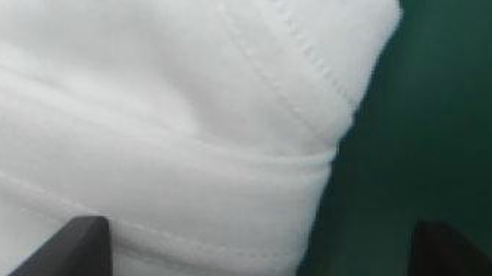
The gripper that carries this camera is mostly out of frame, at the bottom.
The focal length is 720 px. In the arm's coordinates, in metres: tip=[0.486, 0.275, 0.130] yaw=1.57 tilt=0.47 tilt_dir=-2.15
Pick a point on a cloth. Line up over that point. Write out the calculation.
Cloth: at (55, 15)
Where the gripper would land: (277, 254)
Error right in the picture ~ -0.036 m
Error up in the picture ~ 0.042 m
Picture right, in the arm's axes = (cos(yaw), sin(yaw)) = (cos(1.57), sin(1.57)) = (0.001, 1.000)
Picture up, in the arm's axes = (-sin(yaw), cos(yaw)) = (-1.000, 0.001)
Move = error right * picture right + error up * picture up = -0.036 * (0.001, 1.000) + 0.042 * (-1.000, 0.001) = (-0.042, -0.036) m
Target = tip + move = (0.486, 0.275) + (-0.042, -0.036) = (0.444, 0.239) m
Distance to move = sqrt((-0.042)**2 + (-0.036)**2) = 0.055 m
Lined up before moving (within 0.02 m)? 0.055 >= 0.02, so no
